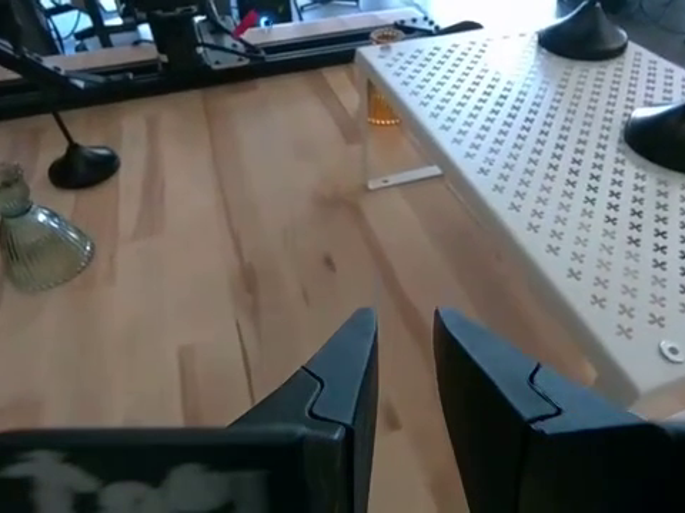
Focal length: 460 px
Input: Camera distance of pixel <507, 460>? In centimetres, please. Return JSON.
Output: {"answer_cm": 6.6}
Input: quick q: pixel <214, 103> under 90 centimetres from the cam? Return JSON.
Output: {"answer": true}
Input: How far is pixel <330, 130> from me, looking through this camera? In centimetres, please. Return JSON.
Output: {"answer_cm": 54.8}
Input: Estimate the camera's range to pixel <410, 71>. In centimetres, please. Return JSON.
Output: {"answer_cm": 34.0}
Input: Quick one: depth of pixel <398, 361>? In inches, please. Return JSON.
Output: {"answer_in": 13.0}
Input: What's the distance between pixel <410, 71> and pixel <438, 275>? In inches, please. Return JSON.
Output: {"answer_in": 6.4}
